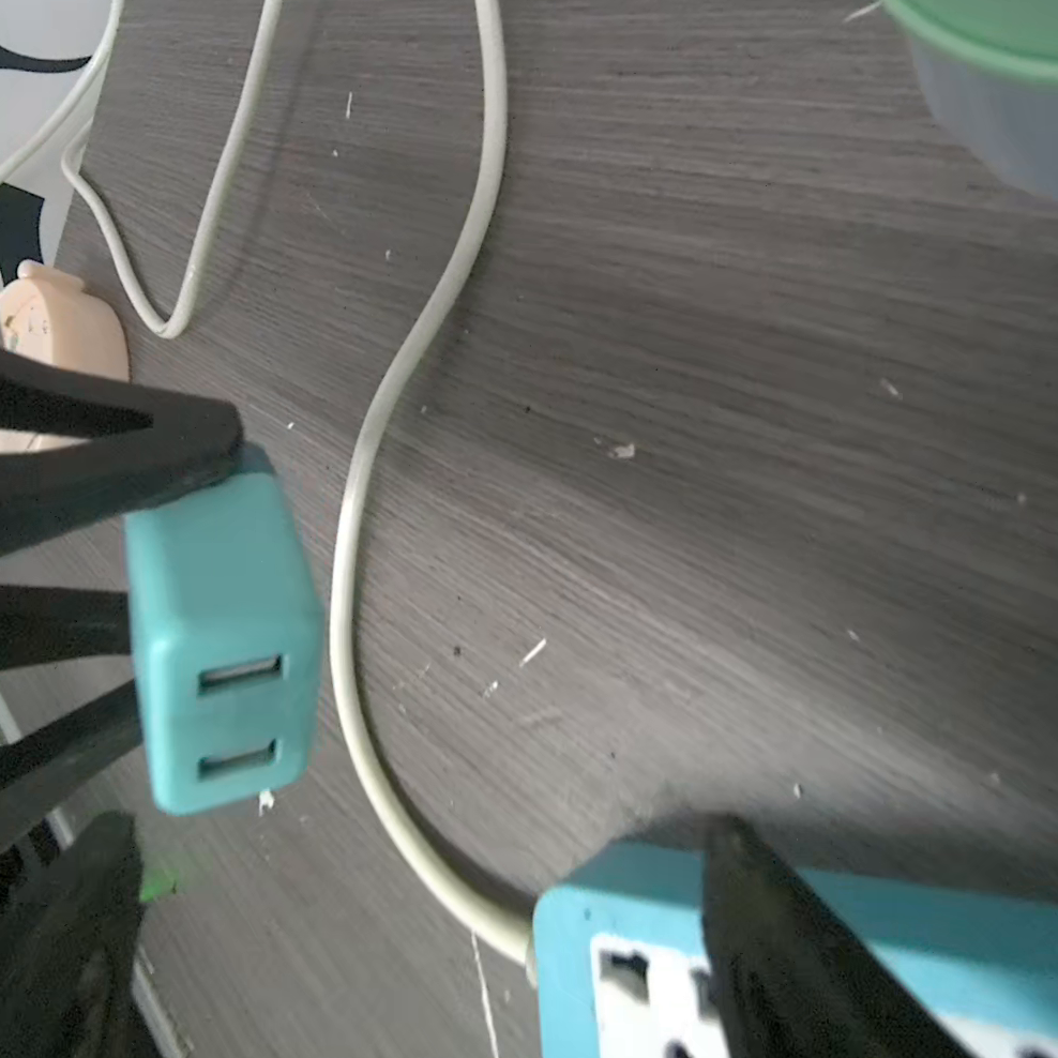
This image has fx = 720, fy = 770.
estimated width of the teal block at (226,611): 27 millimeters
